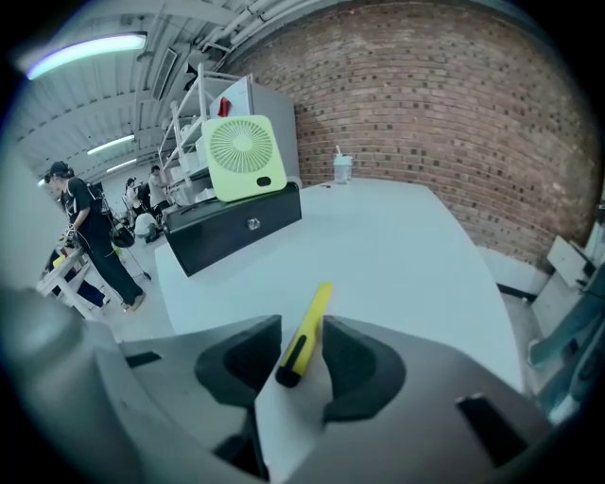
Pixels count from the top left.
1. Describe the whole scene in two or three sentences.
A gripper is positioned over a white table in a workshop-like room, with a yellow and black tool between its jaws. A pale green fan sits on a black box on the table, and a small clear container stands farther back. People are working in the background on the left, under bright ceiling lights.
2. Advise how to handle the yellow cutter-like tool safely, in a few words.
Grip the handle, keeping the blade retracted.
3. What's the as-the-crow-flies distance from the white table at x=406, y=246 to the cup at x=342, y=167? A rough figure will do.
63 centimeters or so.
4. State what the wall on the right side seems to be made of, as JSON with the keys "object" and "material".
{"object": "wall", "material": "brick"}
